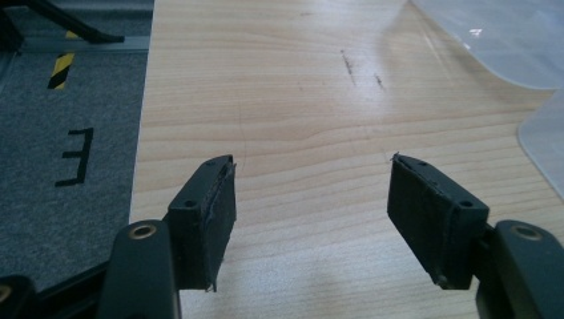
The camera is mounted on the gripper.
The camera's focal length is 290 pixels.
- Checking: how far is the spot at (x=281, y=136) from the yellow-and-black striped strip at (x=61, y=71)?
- 110.9 centimeters.
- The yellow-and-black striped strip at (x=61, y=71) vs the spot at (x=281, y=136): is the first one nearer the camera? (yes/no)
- No.
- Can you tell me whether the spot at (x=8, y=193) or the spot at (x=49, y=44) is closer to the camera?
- The spot at (x=8, y=193).
